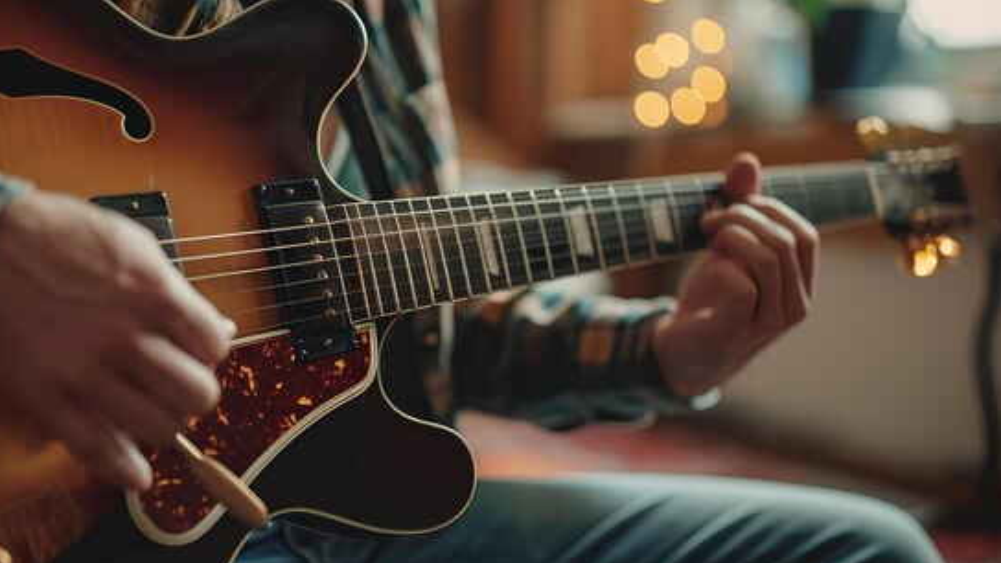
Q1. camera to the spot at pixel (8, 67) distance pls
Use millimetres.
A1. 582 mm

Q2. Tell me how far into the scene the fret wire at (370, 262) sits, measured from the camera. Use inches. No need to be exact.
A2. 26 in

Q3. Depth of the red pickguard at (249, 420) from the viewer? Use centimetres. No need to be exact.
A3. 63 cm

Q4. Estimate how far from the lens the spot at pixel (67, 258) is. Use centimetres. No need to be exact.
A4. 51 cm

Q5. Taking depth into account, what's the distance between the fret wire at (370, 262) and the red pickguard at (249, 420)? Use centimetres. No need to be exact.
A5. 11 cm

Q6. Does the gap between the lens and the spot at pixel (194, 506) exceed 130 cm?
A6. no

